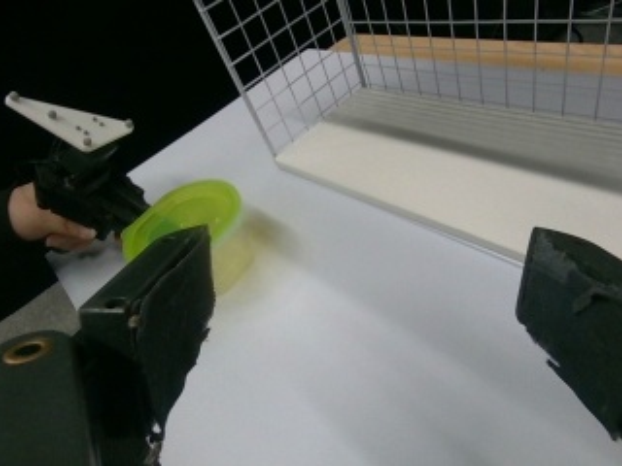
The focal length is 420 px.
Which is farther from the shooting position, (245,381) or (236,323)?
(236,323)

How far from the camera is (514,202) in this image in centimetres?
30.7

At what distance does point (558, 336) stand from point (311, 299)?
0.830 ft

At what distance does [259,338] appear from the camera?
31.8 cm

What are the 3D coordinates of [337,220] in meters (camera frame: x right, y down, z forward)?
(0.024, -0.011, 0.382)

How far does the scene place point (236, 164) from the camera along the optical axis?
0.52m

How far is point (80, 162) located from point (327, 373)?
0.929 feet

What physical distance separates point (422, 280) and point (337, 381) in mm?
94

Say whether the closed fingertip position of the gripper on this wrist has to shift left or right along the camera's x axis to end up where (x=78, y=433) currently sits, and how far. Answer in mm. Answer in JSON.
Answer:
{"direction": "left", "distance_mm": 39}

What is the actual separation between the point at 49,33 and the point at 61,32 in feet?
0.08

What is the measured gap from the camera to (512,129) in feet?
1.20

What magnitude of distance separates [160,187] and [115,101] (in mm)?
698

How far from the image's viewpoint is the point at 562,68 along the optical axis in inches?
16.77

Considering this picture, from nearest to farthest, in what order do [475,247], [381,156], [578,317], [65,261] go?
[578,317] → [475,247] → [381,156] → [65,261]

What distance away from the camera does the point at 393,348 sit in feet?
0.90

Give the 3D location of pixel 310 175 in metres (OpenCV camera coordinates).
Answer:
(0.000, -0.058, 0.428)

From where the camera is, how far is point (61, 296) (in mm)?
1294

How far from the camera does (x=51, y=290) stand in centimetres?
133.6

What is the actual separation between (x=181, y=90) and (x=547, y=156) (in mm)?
1061

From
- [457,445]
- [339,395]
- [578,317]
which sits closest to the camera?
[578,317]

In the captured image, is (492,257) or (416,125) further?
(416,125)

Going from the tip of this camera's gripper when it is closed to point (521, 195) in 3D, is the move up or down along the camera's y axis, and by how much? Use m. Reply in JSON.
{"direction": "up", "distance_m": 0.037}

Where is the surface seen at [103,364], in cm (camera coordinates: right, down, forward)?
(-3.2, 2.0, 6.6)

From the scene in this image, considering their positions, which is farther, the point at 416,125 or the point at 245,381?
the point at 416,125

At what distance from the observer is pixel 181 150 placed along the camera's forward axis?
0.60 meters

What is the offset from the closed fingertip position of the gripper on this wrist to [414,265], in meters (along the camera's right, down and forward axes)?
(0.066, 0.016, 0.204)

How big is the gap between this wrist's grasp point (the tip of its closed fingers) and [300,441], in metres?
0.18
